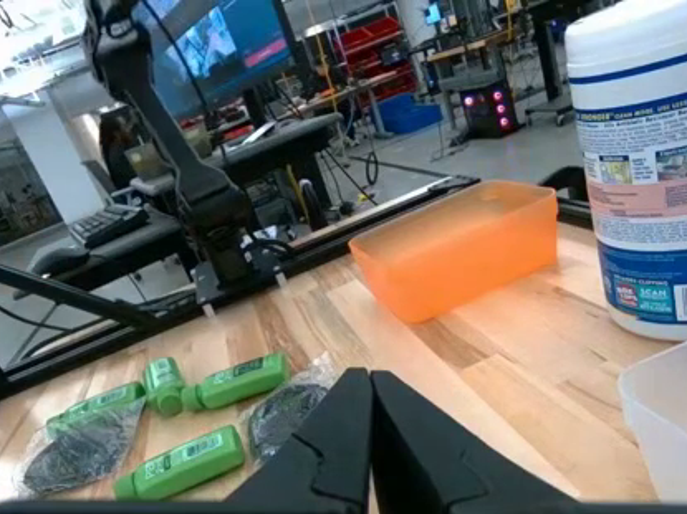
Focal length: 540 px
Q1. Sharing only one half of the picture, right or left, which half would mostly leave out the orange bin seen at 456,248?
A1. left

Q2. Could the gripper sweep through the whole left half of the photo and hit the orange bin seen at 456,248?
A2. no

